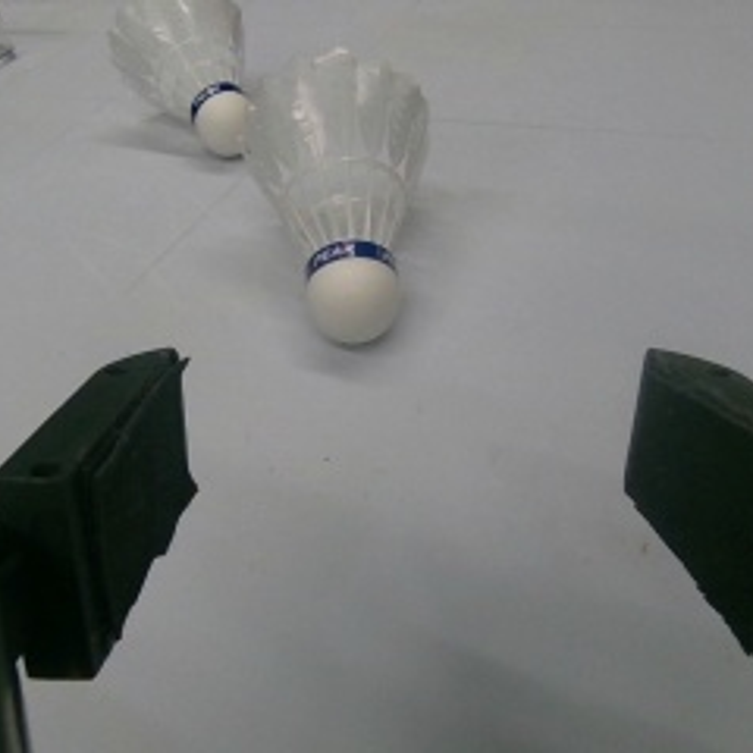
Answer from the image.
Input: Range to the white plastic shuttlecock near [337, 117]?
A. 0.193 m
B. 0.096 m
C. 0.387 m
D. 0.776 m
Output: A
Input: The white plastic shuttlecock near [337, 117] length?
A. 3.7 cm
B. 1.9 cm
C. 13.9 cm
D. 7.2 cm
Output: D
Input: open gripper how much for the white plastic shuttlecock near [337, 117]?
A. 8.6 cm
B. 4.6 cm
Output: B
